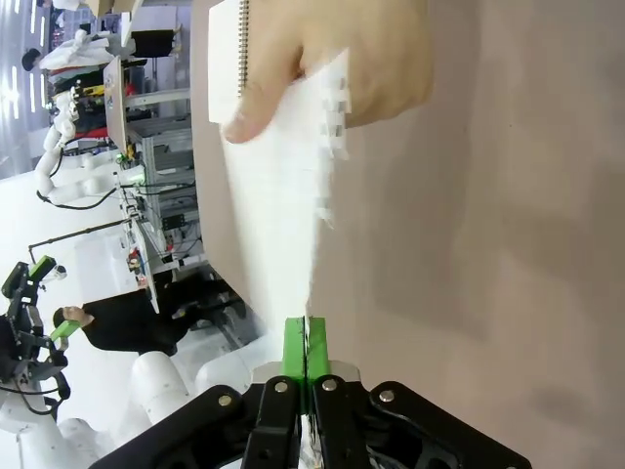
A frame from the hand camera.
| camera range to the spot at column 443, row 319 | 11.3in |
| the spot at column 443, row 319 / the spot at column 158, row 372 distance | 24.9in |
| the spot at column 614, row 307 vs the spot at column 158, row 372 nearer camera | The spot at column 614, row 307 |
